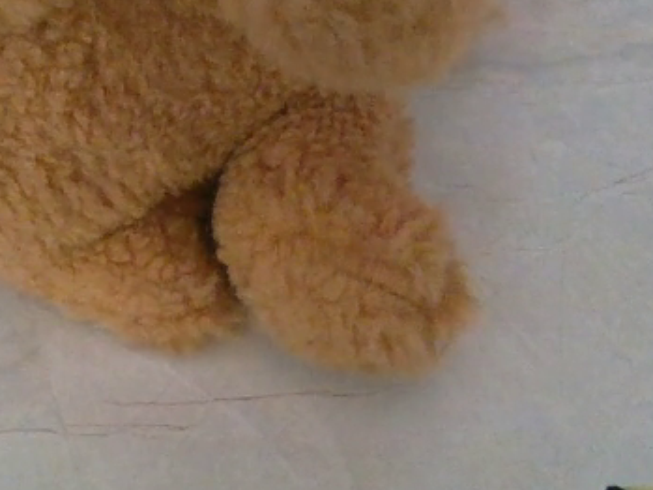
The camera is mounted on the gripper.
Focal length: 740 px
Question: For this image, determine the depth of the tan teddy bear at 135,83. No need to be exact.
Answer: approximately 0.14 m

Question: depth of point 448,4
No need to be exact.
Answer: approximately 0.10 m

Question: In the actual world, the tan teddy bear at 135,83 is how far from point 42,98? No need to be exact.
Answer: approximately 0.02 m

